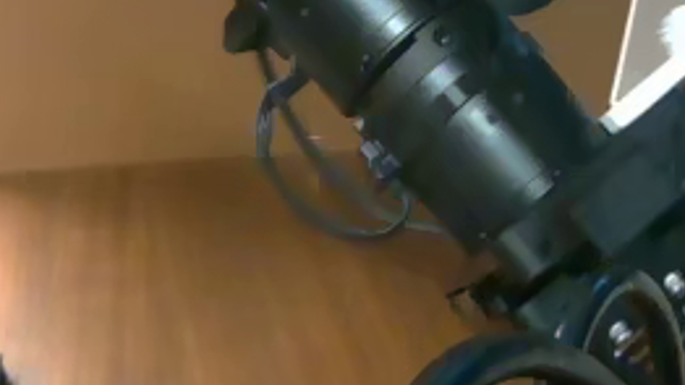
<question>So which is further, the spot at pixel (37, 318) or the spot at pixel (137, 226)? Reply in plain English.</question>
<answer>That's the spot at pixel (137, 226).</answer>
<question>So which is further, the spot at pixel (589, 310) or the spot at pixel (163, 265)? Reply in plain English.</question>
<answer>That's the spot at pixel (163, 265).</answer>
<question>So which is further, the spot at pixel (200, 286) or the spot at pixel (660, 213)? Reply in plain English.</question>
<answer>That's the spot at pixel (200, 286).</answer>
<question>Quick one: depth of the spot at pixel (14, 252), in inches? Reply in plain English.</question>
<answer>Looks like 33.1 inches.</answer>
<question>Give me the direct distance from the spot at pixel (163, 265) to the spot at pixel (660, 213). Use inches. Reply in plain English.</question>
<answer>~26.5 inches</answer>
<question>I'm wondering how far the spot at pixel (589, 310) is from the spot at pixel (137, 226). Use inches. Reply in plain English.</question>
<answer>Approximately 29.1 inches.</answer>
